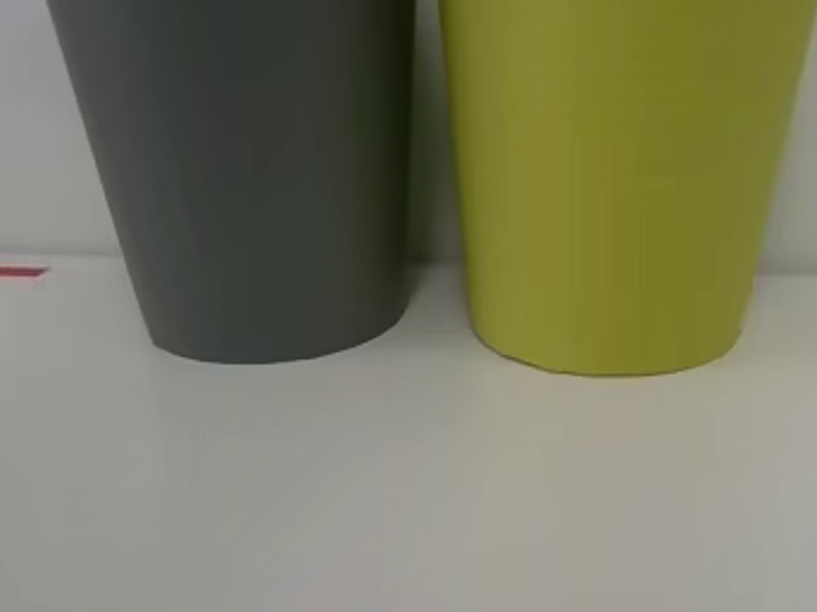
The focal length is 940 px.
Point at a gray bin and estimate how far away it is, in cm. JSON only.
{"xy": [246, 105], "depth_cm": 43.9}
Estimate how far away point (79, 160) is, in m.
0.668
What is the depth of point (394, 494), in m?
0.394
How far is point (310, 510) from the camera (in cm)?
38.4
